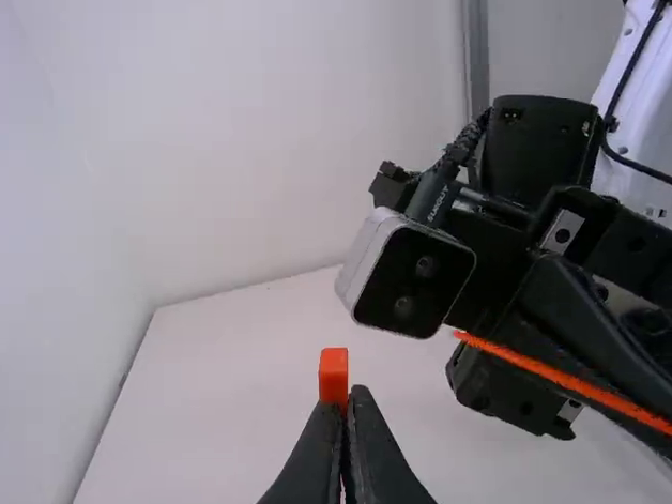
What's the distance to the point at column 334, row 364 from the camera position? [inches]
Approx. 3.1 inches.
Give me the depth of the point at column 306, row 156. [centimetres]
Approx. 89.3 centimetres.
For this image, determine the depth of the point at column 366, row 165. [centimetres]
Approx. 92.1 centimetres.
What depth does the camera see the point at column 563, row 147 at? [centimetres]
Approx. 22.4 centimetres.
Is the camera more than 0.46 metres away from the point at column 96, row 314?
Yes.
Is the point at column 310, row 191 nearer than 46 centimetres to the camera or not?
No.
